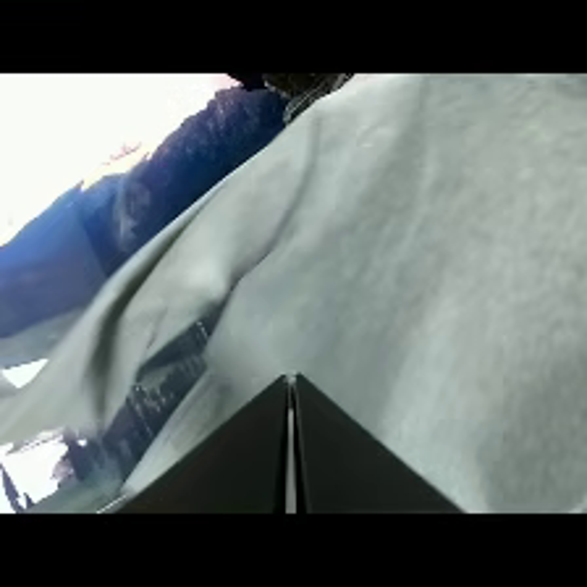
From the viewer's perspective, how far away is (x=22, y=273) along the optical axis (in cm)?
69.8

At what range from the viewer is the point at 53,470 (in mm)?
615

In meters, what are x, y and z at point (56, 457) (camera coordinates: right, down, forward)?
(-0.216, 0.153, 0.623)

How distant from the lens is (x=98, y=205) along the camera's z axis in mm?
785

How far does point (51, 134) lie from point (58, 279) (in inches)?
7.36

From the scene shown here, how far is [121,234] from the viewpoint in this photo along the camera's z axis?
2.569 feet

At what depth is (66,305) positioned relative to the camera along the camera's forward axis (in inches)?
28.30

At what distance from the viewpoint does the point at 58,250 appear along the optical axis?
0.737 metres

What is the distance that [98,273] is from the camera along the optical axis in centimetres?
75.2

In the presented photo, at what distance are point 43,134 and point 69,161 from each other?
0.042m

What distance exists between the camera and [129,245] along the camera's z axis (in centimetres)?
78.6

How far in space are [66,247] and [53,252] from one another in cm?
1.8

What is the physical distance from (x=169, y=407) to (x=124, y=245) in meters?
0.211

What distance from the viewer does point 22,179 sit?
29.30 inches

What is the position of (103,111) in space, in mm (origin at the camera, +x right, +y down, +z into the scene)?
(-216, -243, 794)

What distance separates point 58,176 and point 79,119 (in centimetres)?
8.0

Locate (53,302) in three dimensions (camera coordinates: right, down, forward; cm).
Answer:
(-24.7, -0.1, 70.5)
